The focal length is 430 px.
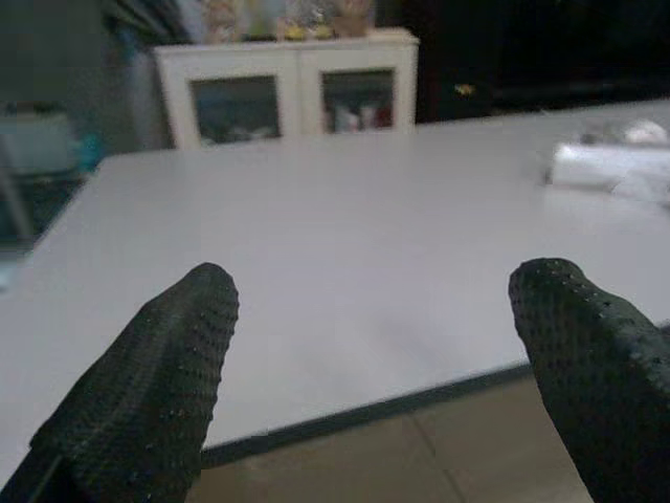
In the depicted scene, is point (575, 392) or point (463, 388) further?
point (463, 388)

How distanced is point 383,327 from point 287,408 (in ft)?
0.293

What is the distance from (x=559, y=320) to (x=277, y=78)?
1213 millimetres

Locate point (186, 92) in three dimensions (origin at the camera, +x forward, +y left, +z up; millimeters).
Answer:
(1100, 391, 416)

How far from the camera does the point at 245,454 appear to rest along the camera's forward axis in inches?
8.70

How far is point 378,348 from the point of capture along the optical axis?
27.1 cm

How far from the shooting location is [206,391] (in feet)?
0.265

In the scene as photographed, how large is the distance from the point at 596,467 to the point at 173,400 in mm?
69

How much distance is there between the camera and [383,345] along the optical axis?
0.897 ft

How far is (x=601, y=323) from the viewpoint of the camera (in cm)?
7.2

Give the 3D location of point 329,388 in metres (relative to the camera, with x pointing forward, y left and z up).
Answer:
(0.243, 0.004, -0.077)

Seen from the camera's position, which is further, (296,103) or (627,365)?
(296,103)

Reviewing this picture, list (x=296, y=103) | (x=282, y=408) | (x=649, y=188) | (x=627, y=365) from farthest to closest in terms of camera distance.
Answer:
(x=296, y=103) → (x=649, y=188) → (x=282, y=408) → (x=627, y=365)

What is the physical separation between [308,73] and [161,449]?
1248 millimetres

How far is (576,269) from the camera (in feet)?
0.293

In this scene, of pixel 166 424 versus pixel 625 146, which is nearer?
pixel 166 424

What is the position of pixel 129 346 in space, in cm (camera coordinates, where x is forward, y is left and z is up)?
(6.7, 3.3, -1.5)

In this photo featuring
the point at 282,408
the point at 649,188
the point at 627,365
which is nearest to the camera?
the point at 627,365

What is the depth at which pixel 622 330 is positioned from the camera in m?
0.069

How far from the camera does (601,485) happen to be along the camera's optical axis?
0.223 feet

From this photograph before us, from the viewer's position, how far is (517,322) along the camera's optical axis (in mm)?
101
